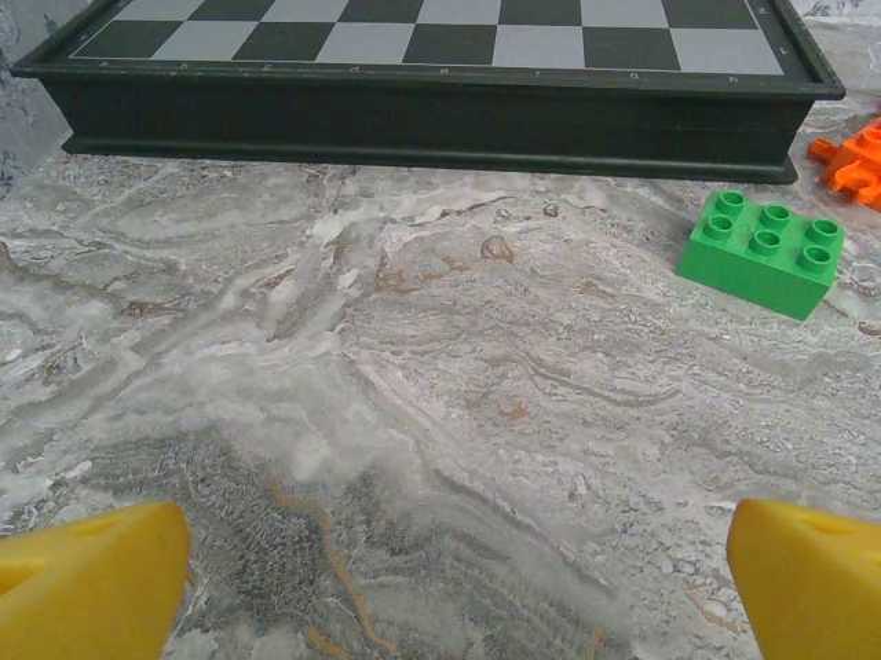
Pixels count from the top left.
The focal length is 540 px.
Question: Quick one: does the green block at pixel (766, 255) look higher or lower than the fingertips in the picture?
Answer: higher

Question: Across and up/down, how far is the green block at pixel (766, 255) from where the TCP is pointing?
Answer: 109 mm to the right / 15 mm up

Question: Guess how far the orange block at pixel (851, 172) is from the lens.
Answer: 223 mm

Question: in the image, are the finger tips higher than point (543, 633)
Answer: yes

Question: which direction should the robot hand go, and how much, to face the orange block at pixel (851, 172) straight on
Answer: 165 mm to the right / 35 mm up

